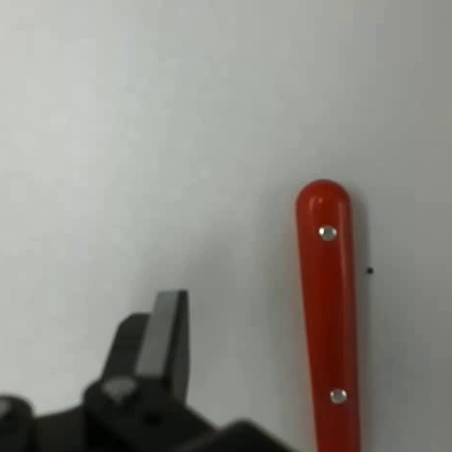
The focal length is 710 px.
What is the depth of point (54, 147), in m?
0.234
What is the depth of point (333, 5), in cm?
23.2
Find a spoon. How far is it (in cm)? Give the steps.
Position in the image: (331, 322)
Opposite edges: (306, 331), (357, 328)
Size in the image = √((357 - 306)² + (331 - 328)²) = 51 px
Real size ≈ 1.6 cm
Distance = focal length · real size / size in the image = 710 · 1.6 / 51 = 22.3 cm
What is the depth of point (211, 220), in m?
0.234
